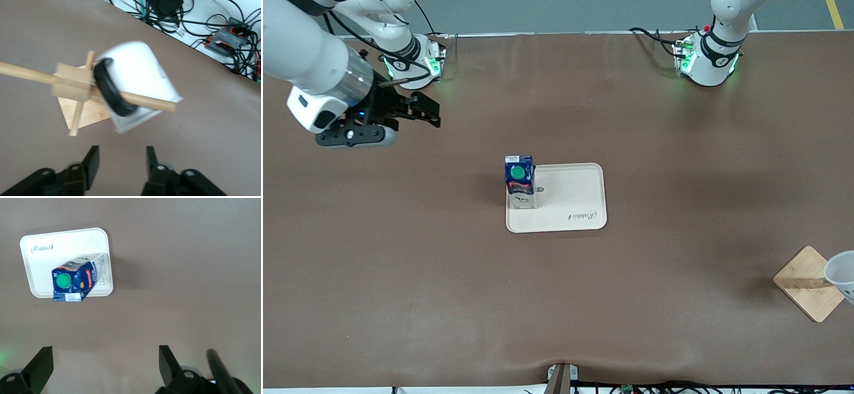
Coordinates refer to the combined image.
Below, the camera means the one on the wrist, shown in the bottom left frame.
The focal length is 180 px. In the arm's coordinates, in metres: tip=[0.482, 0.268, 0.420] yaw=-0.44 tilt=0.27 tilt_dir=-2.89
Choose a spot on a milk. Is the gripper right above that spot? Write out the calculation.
Milk: at (74, 282)
Going straight down, the gripper lands at: (141, 264)
Error right in the picture ≈ -0.129 m
Error up in the picture ≈ -0.006 m
Picture right, in the arm's axes = (cos(yaw), sin(yaw)) = (cos(-0.44), sin(-0.44)) = (0.905, -0.426)
Picture up, in the arm's axes = (-sin(yaw), cos(yaw)) = (0.426, 0.905)
Move = error right * picture right + error up * picture up = -0.129 * (0.905, -0.426) + (-0.006) * (0.426, 0.905) = (-0.119, 0.050) m
Goal = tip + move = (0.482, 0.268) + (-0.119, 0.050) = (0.363, 0.318) m
Distance to move = sqrt((-0.119)^2 + 0.050^2) = 0.129 m
Lined up (within 0.02 m)? 0.129 >= 0.02, so no
